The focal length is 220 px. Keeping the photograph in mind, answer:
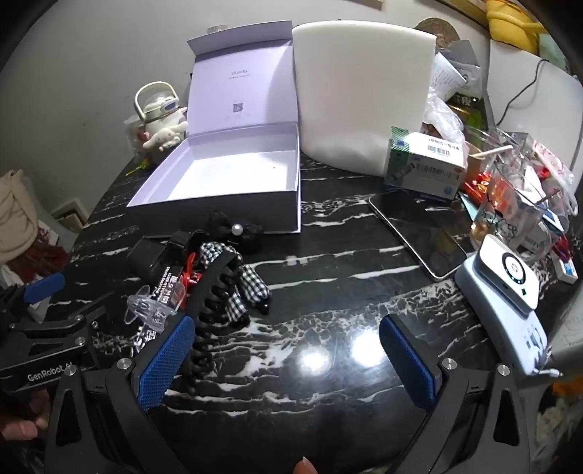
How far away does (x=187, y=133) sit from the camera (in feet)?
1.231

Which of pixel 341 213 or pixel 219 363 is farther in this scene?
pixel 341 213

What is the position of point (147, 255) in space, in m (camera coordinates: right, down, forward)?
(-0.151, 0.007, 0.209)

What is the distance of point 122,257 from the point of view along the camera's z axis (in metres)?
0.257

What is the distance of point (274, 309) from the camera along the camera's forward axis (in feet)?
0.658

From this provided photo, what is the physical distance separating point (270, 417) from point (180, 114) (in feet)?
1.661

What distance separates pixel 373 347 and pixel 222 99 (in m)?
0.468

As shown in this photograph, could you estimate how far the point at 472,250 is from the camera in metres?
0.221

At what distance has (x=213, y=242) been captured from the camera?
234 mm

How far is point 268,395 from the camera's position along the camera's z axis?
0.149m

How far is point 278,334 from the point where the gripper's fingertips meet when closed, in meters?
0.067

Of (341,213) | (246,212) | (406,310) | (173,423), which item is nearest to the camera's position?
(173,423)

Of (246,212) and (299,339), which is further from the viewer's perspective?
(246,212)

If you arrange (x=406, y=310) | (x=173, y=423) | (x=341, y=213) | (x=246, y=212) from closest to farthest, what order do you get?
1. (x=173, y=423)
2. (x=406, y=310)
3. (x=246, y=212)
4. (x=341, y=213)

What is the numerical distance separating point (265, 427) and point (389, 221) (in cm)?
25.1

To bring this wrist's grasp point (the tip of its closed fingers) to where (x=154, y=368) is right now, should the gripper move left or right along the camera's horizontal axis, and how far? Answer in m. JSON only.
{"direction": "left", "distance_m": 0.051}

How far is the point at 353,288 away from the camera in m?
0.208

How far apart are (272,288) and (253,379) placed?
89mm

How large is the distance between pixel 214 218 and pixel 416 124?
0.979 ft

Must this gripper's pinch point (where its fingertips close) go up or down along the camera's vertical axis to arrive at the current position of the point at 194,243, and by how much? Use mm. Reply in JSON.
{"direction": "up", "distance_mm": 42}

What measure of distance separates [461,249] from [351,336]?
0.184 m

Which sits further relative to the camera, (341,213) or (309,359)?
(341,213)

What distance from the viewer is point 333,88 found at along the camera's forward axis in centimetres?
27.0

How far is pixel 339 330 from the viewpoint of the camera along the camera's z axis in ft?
0.596

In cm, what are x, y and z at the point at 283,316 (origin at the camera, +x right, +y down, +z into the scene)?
(-0.3, 6.0, 19.5)

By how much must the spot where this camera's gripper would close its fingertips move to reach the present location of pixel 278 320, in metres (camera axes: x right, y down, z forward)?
(-0.009, 0.027, 0.063)

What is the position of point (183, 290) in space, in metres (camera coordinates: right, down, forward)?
(-0.097, 0.039, 0.191)
